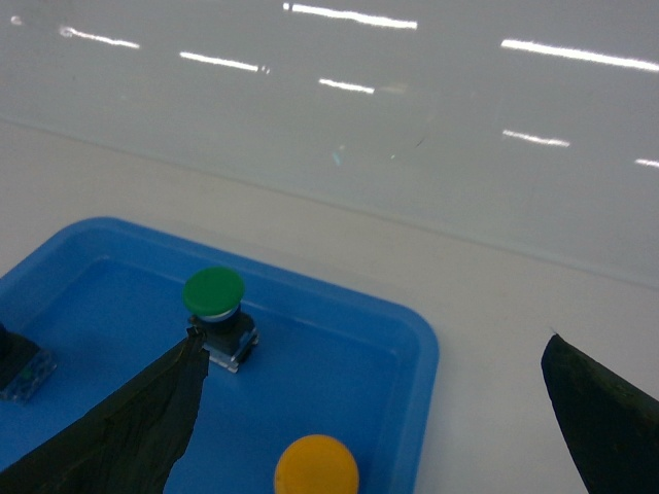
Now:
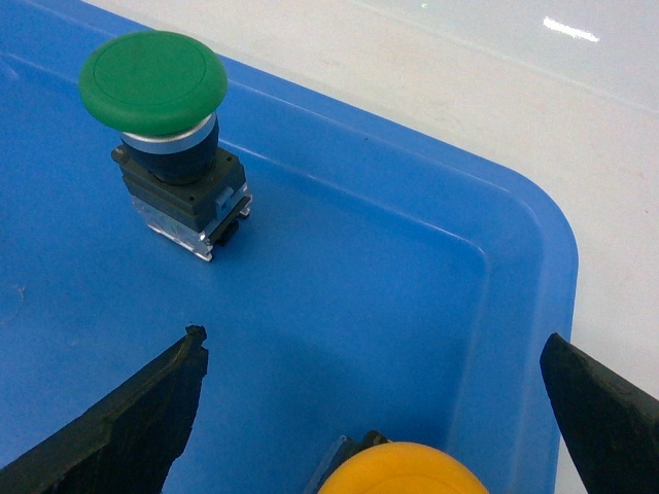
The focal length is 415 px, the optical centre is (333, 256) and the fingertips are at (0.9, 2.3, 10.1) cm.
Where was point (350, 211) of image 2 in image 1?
[317, 336]
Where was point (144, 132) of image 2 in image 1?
[208, 314]
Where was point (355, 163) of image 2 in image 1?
[317, 309]
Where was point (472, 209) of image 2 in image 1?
[384, 330]
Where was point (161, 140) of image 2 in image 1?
[214, 316]
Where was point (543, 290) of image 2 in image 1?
[418, 372]
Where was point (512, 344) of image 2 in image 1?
[403, 404]
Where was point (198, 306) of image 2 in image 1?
[229, 398]
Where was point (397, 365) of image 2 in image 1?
[344, 424]
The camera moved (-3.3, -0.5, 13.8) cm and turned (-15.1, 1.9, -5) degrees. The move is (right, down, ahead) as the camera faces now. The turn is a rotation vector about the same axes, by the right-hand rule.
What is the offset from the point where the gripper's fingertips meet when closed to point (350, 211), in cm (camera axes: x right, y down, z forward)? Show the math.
In image 1: (317, 336)
Lens distortion: small
Corrected for the turn = (317, 336) rotated by (15.1, -1.9, 5) degrees = (301, 224)
Shift in x = 301 - 350 = -49 px
Pixels from centre = 301 - 333 = -32 px
Depth = (focal length * move right - pixels from centre * move ahead) / shift = (415 * (-3.3) - (-32) * 13.8) / (-49) = (-1369.5 - (-441.6)) / (-49) = -927.9 / (-49) = 18.9 cm
Right of the camera = (x - centre x) * depth / focal length = (350 - 333) * 18.9 / 415 = 0.8 cm
Down from the camera = (y - centre y) * depth / focal length = (211 - 256) * 18.9 / 415 = -2.0 cm
Offset = (right, down, depth) - fingertips = (0.8, -2.0, 18.9) - (0.9, 2.3, 10.1) = (-0.1, -4.3, 8.8) cm
Between the fingers? no
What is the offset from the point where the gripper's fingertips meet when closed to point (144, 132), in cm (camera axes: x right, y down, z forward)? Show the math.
In image 1: (208, 314)
Lens distortion: small
Corrected for the turn = (208, 314) rotated by (15.1, -1.9, 5) degrees = (193, 192)
Shift in y = 192 - 132 = 60 px
Pixels from centre = 192 - 256 = -64 px
Depth = (focal length * move down - pixels from centre * move ahead) / shift = (415 * (-0.5) - (-64) * 13.8) / 60 = (-207.5 - (-883.2)) / 60 = 675.7 / 60 = 11.3 cm
Right of the camera = (x - centre x) * depth / focal length = (144 - 333) * 11.3 / 415 = -5.1 cm
Down from the camera = (y - centre y) * depth / focal length = (132 - 256) * 11.3 / 415 = -3.4 cm
Offset = (right, down, depth) - fingertips = (-5.1, -3.4, 11.3) - (0.9, 2.3, 10.1) = (-6.0, -5.7, 1.2) cm
Between the fingers? no
